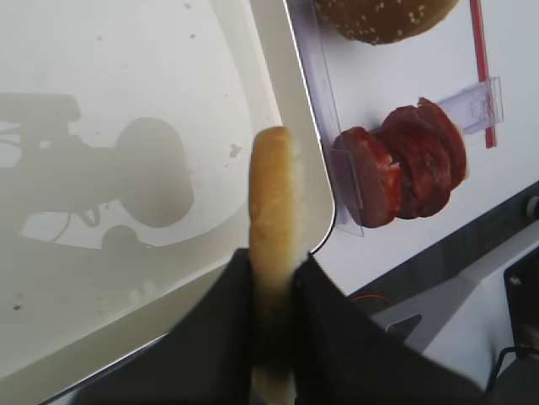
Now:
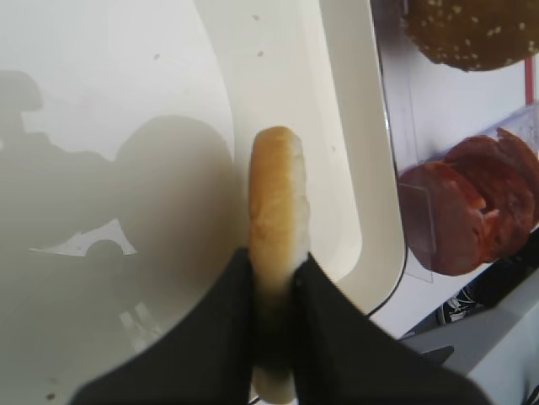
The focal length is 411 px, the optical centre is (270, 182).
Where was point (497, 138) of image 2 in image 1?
[417, 106]
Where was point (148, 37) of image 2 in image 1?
[92, 22]
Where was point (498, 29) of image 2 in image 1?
[382, 4]
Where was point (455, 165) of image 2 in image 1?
[380, 131]
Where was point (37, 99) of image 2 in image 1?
[4, 70]
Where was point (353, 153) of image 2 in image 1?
[286, 121]
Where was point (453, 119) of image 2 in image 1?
[394, 94]
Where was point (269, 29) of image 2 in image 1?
[200, 14]
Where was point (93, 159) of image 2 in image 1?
[50, 118]
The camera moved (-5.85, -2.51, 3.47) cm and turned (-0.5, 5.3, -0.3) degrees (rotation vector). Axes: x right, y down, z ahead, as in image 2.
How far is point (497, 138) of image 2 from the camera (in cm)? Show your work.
In image 1: (417, 106)
Lens distortion: small
Corrected for the turn = (417, 106) rotated by (0.5, -5.3, 0.3) degrees = (376, 105)
Disparity in x = 376 − 497 = -121 px
Pixels from centre = 376 − 270 = 106 px
Depth = (focal length × move right − pixels from centre × move ahead) / disparity = (411 × (-5.85) − 106 × 3.47) / (-121) = (-2404.35 − 367.82) / (-121) = -2772.17 / (-121) = 22.9 cm
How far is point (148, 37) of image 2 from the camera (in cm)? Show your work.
In image 1: (92, 22)
Lens distortion: small
Corrected for the turn = (92, 22) rotated by (0.5, -5.3, 0.3) degrees = (45, 9)
Disparity in x = 45 − 148 = -103 px
Pixels from centre = 45 − 270 = -225 px
Depth = (focal length × move right − pixels from centre × move ahead) / disparity = (411 × (-5.85) − (-225) × 3.47) / (-103) = (-2404.35 − (-780.75)) / (-103) = -1623.6 / (-103) = 15.8 cm
